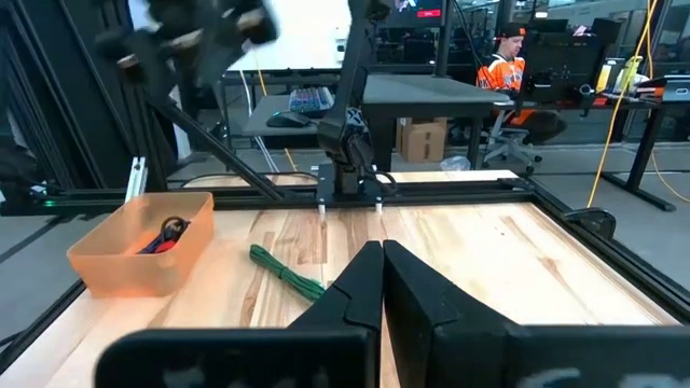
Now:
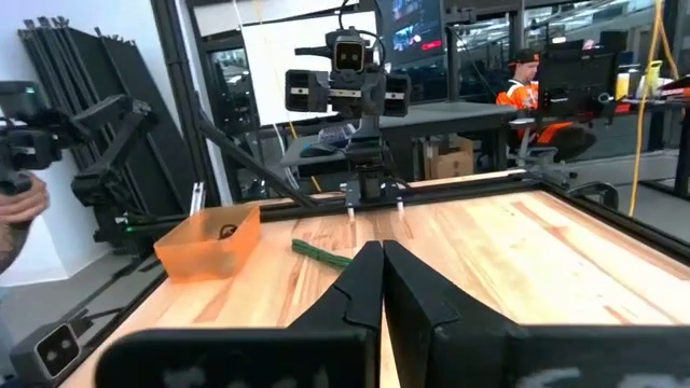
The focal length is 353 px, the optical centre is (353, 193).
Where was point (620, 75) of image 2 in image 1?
[603, 68]
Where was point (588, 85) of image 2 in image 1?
[571, 73]
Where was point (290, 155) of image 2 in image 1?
[256, 121]
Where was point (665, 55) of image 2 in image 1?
[646, 51]
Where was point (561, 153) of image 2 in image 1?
[531, 136]
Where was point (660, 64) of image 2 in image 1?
[640, 59]
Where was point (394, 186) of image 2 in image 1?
[372, 181]
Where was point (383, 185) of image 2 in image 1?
[361, 181]
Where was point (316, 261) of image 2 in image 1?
[278, 279]
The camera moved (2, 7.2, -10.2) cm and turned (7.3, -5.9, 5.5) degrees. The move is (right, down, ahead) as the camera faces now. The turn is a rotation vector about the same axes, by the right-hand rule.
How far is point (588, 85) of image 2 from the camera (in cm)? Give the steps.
Same point in image 1: (571, 73)
Lens distortion: small
Corrected for the turn = (571, 73) rotated by (-7.3, 5.9, -5.5) degrees = (604, 92)
Disparity in x = 604 − 588 = 16 px
Pixels from centre = 604 − 353 = 251 px
Depth = (focal length × move right − pixels from centre × move ahead) ÷ disparity = (353 × 2 − 251 × (-10.2)) ÷ 16 = (706 − (-2560.2)) ÷ 16 = 3266.2 ÷ 16 = 204.1 cm
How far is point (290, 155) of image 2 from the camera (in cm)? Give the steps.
Same point in image 1: (256, 121)
Lens distortion: small
Corrected for the turn = (256, 121) rotated by (-7.3, 5.9, -5.5) degrees = (291, 175)
Disparity in y = 175 − 155 = 20 px
Pixels from centre = 175 − 193 = -18 px
Depth = (focal length × move down − pixels from centre × move ahead) ÷ disparity = (353 × 7.2 − (-18) × (-10.2)) ÷ 20 = (2541.6 − 183.6) ÷ 20 = 2358 ÷ 20 = 117.9 cm
